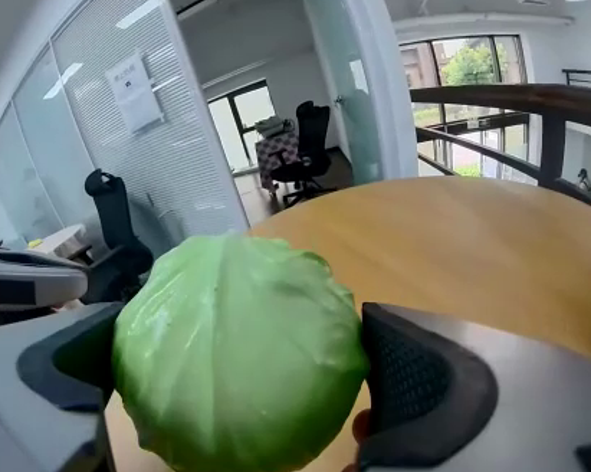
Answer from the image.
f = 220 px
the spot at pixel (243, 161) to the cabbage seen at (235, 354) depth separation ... 4.46 metres
